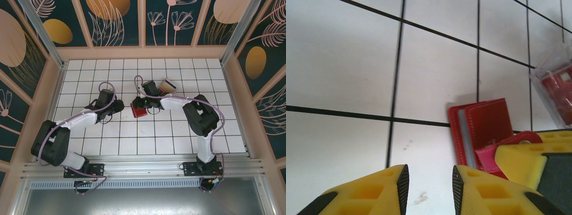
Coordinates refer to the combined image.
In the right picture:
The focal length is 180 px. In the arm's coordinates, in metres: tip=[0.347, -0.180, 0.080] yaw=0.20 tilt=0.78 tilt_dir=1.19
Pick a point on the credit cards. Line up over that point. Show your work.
Credit cards: at (565, 92)
Where the gripper would land: (391, 159)
Offset right in the picture ≈ 0.237 m
Offset up in the picture ≈ 0.082 m
Picture right, in the arm's axes = (cos(yaw), sin(yaw)) = (cos(0.20), sin(0.20)) = (0.980, 0.199)
Picture up, in the arm's axes = (-sin(yaw), cos(yaw)) = (-0.199, 0.980)
Move = offset right · picture right + offset up · picture up = 0.237 · (0.980, 0.199) + 0.082 · (-0.199, 0.980) = (0.216, 0.128) m
New position = tip + move = (0.347, -0.180) + (0.216, 0.128) = (0.563, -0.052) m
Length of the move = √(0.216² + 0.128²) = 0.251 m
Lined up already (within 0.02 m)? 0.251 ≥ 0.02, so no
